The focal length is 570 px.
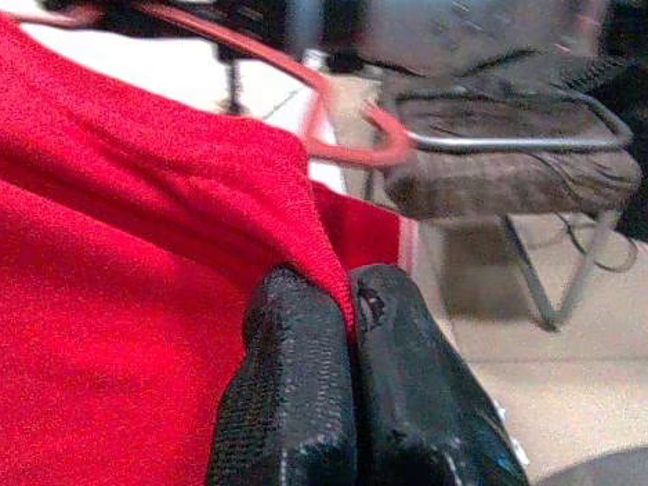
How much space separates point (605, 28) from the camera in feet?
0.80

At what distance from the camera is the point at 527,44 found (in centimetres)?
25.2

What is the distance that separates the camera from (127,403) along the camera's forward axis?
0.375ft

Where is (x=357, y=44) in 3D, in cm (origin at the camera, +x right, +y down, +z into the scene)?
(1.5, -8.9, 25.4)

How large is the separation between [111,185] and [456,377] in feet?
0.24

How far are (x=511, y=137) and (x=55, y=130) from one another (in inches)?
35.71

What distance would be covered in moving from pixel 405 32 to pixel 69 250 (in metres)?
0.19

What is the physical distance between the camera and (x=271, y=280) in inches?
3.13

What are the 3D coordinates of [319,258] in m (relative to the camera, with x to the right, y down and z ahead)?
(-0.001, 0.002, 0.082)

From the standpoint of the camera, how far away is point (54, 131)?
109 millimetres

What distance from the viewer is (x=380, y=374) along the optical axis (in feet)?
0.21

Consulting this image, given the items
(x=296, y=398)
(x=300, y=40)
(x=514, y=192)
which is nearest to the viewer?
(x=296, y=398)

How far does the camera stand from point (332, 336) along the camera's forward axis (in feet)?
0.23

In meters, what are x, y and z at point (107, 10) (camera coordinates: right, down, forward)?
(-0.089, -0.095, 0.224)

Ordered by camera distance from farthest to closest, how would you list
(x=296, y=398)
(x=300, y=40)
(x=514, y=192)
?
(x=514, y=192)
(x=300, y=40)
(x=296, y=398)

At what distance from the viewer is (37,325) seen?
0.11 m

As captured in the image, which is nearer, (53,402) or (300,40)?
(53,402)

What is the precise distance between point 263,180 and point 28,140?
5.3cm

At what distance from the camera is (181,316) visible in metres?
0.11

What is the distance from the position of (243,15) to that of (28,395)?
18.1 cm

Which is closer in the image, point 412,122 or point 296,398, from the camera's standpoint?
point 296,398

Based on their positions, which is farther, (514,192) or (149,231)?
(514,192)

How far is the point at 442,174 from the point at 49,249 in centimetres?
84.2
